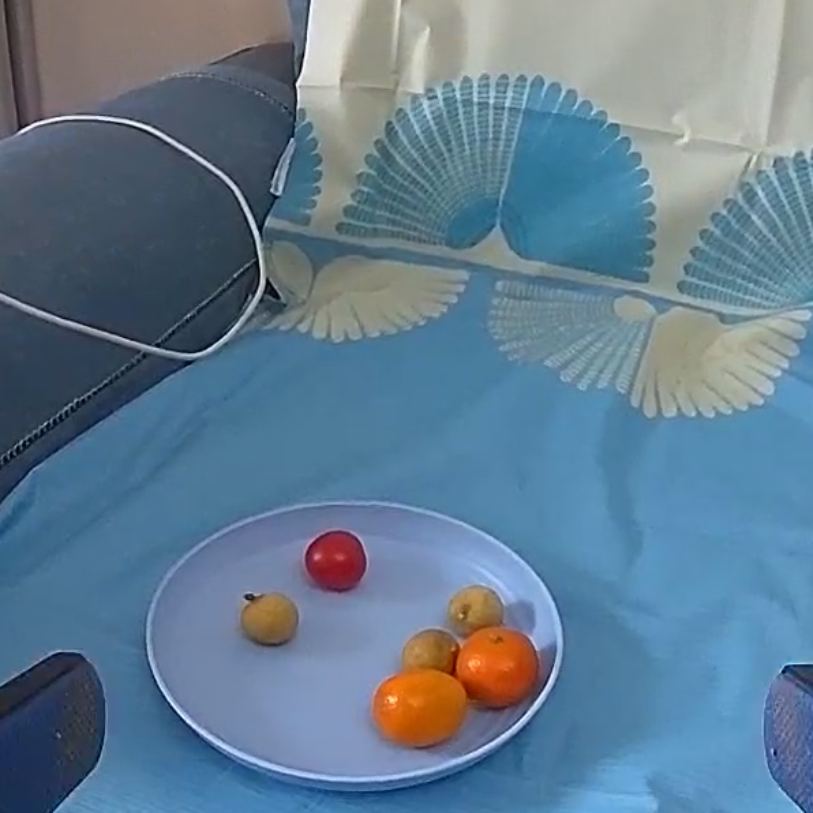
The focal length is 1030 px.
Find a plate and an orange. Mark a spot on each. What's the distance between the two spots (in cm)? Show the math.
Plate: pixel (283, 710), depth: about 45.1 cm
Orange: pixel (419, 710), depth: about 42.7 cm
Gap in the image plane: about 6.3 cm
Depth gap = 45.1 - 42.7 = 2.4 cm
Straight-line distance = sqrt(gap in the image plane^2 + depth gap^2) = sqrt(6.3^2 + 2.4^2) = 6.7 cm
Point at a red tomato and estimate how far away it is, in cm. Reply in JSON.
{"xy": [336, 562], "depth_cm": 51.9}
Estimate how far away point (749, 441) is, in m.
0.659
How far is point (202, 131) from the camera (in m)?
0.771
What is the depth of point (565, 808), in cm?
40.8
